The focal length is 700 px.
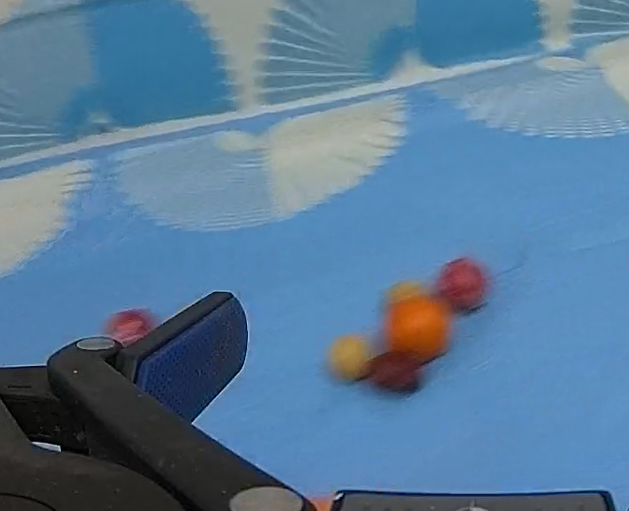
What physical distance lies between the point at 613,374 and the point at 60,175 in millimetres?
515

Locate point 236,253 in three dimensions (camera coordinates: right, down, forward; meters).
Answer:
(-0.058, -0.001, 0.515)

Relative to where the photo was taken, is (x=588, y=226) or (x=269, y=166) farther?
(x=269, y=166)

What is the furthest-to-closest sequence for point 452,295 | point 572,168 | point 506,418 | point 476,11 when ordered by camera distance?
point 476,11, point 572,168, point 452,295, point 506,418

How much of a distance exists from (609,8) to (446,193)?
28.8cm

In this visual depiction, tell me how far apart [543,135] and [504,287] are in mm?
170

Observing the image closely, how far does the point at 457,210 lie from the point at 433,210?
0.017 m

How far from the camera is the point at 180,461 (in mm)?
73

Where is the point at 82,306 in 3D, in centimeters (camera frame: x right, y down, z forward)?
(-17.6, 4.2, 50.9)

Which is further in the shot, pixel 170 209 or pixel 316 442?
pixel 170 209

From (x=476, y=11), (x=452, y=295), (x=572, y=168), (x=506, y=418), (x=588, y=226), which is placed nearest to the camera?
(x=506, y=418)

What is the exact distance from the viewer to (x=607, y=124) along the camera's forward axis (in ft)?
1.693

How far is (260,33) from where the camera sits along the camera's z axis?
612mm

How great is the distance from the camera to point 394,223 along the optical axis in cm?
49.6

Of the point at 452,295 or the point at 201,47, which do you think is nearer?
the point at 452,295

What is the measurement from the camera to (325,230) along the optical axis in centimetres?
50.9

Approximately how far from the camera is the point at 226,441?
39.1 centimetres

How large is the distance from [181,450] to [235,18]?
0.581 meters

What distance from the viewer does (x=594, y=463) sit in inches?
12.31

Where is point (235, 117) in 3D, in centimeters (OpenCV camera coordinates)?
(-7.6, -12.6, 64.5)

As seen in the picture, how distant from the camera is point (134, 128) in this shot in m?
0.647

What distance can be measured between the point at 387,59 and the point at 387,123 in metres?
0.077

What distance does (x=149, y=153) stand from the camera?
0.638 meters
